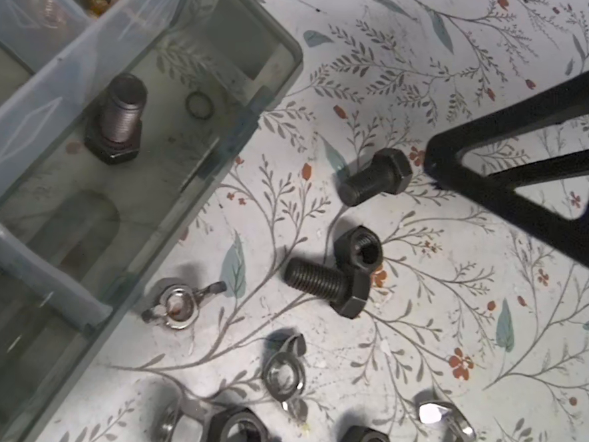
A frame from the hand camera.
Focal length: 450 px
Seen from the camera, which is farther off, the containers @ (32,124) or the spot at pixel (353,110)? the spot at pixel (353,110)
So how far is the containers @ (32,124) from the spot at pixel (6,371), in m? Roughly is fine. about 0.09 meters
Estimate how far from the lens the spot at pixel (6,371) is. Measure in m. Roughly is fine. about 0.15 meters
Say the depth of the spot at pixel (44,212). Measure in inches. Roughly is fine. about 7 inches
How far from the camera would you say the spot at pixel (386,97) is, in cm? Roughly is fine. about 31 centimeters
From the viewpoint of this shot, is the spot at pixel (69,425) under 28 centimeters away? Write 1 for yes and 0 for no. 1
